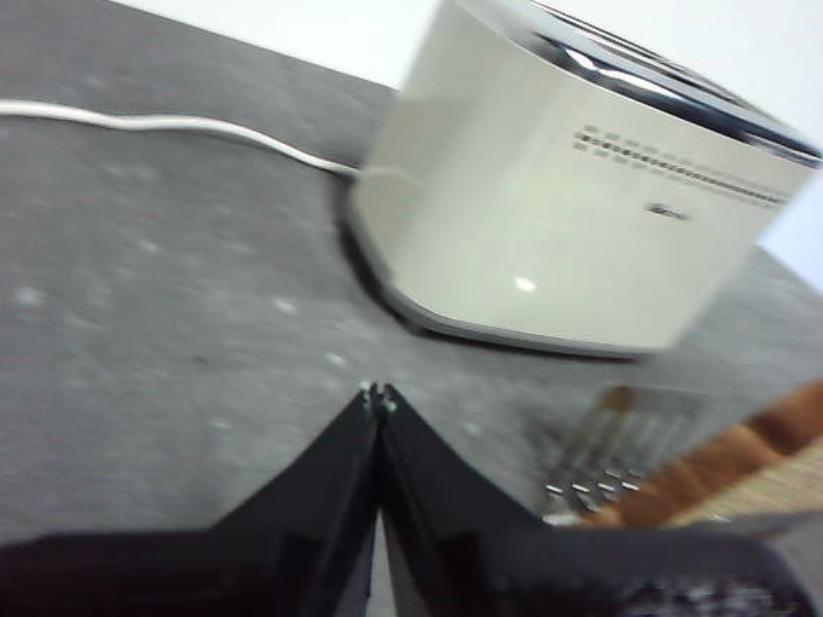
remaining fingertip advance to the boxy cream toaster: 21.9 centimetres
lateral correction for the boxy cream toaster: right
